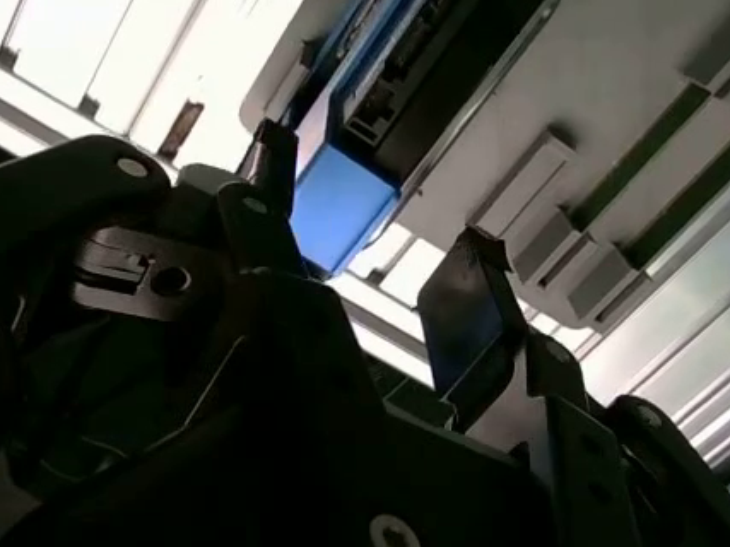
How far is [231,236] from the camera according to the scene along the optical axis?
0.102 m

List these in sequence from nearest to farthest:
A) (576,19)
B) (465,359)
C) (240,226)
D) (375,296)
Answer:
(240,226)
(465,359)
(576,19)
(375,296)

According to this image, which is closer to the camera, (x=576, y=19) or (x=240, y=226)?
(x=240, y=226)

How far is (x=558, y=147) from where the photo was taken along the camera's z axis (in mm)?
295

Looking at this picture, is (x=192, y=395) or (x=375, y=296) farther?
(x=375, y=296)

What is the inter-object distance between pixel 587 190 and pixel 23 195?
275mm

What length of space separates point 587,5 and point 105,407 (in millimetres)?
1341

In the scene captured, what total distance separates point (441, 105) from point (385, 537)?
4.03 inches

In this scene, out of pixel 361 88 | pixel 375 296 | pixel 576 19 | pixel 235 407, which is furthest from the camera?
pixel 375 296

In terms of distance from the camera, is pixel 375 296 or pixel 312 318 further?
pixel 375 296

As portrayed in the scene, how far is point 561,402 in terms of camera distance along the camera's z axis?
10.0cm

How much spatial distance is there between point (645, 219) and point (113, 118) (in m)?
0.251

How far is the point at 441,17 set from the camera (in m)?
0.138

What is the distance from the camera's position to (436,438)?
8.8cm

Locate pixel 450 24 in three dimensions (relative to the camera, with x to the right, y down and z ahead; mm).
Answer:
(17, -51, 138)

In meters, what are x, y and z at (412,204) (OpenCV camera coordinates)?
(0.022, -0.032, 0.316)

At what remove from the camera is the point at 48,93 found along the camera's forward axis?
0.294 meters

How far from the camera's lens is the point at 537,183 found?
0.305 meters

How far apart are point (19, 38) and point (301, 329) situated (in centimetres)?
26.5

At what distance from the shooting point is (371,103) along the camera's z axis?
0.146 metres

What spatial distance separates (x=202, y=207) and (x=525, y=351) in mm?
60

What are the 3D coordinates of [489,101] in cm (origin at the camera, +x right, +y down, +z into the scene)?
(5.3, -7.4, 29.2)

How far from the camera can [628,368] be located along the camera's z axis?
0.380m
